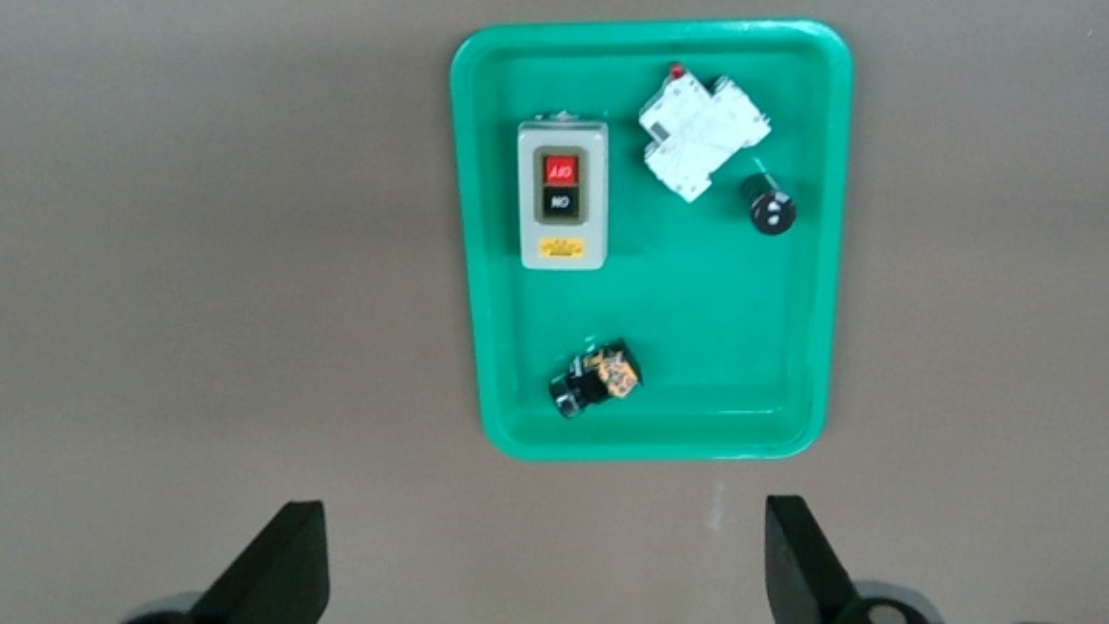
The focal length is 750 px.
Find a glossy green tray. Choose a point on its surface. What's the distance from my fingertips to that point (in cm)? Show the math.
Where the fingertips would meet: at (550, 512), depth: about 16.4 cm
Glossy green tray: at (497, 338), depth: about 55.3 cm
Ahead = object depth - fingertip depth = 55.3 - 16.4 = 38.9 cm
Right of the fingertips: about -6.3 cm
Down from the fingertips: about 1.8 cm
Total distance = sqrt(ahead^2 + right^2 + down^2) = sqrt(38.9^2 + (-6.3)^2 + 1.8^2) = 39.4 cm
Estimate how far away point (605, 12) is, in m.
0.50
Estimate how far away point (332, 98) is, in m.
0.52
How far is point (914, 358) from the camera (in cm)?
57.5
